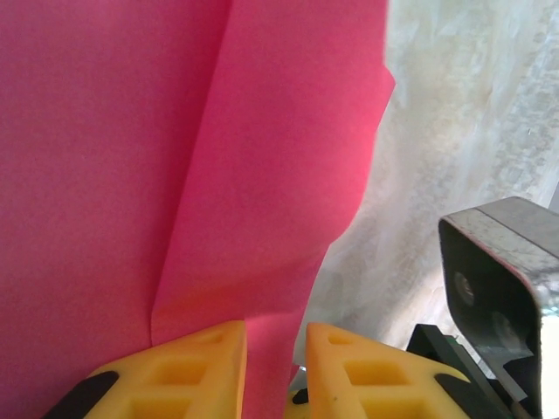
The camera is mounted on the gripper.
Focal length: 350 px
[request] Find how much the paper near 175,157 is above or below the end effector axis, per the wrist camera. A rough figure will do.
[reply] Should be 53 mm up.
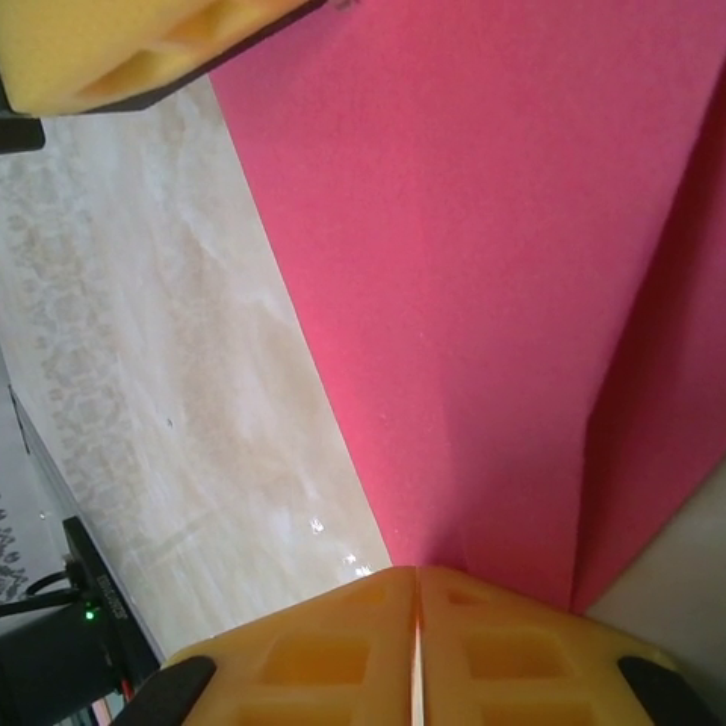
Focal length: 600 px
[request] Find how much the paper near 508,273 is above or below the end effector axis, per the wrist camera. A rough figure will do.
[reply] Should be 53 mm up.
